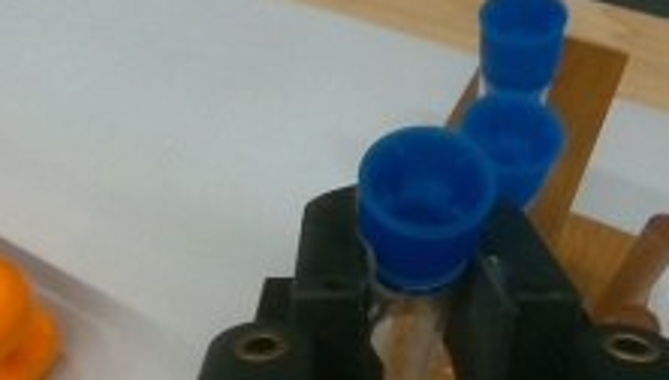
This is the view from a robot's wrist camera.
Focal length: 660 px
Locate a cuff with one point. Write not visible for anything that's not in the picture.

not visible

Can you tell how far the blue-capped tube at <423, 203> is from the camera? Answer in millimetres. Leave out the unit. Write not visible for anything that's not in the picture.

87

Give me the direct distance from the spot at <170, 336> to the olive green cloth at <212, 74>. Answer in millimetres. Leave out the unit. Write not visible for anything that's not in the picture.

not visible

